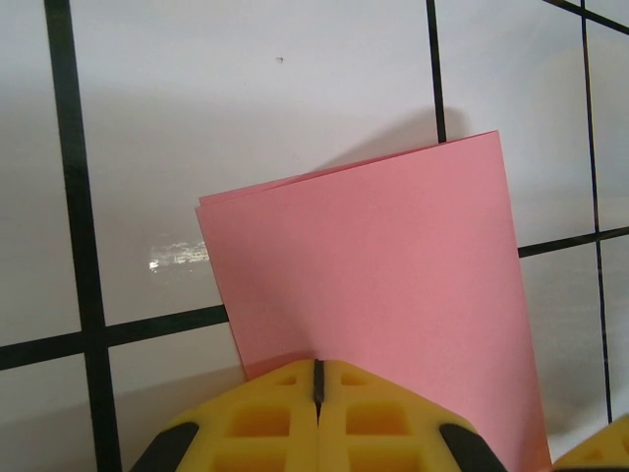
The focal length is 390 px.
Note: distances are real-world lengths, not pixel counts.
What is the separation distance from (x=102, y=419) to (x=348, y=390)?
0.153 feet

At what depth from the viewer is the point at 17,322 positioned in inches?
2.60

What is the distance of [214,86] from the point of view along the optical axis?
0.085 m

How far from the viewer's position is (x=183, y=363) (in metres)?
0.080

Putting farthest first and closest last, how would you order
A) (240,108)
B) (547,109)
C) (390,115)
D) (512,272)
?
(547,109) → (512,272) → (390,115) → (240,108)

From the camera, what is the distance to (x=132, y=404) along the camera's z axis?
0.075 m

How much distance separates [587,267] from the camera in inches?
6.68

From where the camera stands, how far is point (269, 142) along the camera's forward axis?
91mm

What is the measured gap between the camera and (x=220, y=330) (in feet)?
0.277

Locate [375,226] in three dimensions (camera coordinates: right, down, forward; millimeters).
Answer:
(17, -3, 104)

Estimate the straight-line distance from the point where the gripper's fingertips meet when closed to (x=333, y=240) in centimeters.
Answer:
3.4

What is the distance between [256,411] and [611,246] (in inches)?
7.51

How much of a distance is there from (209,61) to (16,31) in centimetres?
3.4

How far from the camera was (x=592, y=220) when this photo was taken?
17.2cm

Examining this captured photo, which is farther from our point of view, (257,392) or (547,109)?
(547,109)

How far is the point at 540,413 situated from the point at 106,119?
0.547ft

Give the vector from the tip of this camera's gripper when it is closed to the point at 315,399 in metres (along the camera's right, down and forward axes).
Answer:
(-0.001, -0.005, -0.023)

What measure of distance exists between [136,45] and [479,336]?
12.2 cm

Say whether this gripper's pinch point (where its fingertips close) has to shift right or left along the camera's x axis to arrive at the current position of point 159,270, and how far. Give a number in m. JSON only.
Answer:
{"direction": "left", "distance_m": 0.032}

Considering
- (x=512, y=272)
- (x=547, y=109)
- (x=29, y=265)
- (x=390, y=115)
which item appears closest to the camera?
(x=29, y=265)

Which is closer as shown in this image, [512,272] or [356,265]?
[356,265]

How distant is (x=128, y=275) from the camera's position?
7.5cm

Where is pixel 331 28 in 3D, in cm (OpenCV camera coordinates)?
(0.5, -5.5, 10.1)

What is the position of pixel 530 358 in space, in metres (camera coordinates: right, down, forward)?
(0.078, 0.043, 0.138)

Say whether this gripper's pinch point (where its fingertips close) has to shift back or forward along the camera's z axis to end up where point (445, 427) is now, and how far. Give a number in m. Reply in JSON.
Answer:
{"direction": "back", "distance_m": 0.032}

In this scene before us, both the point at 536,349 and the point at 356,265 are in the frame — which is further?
the point at 536,349

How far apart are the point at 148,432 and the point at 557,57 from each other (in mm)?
195
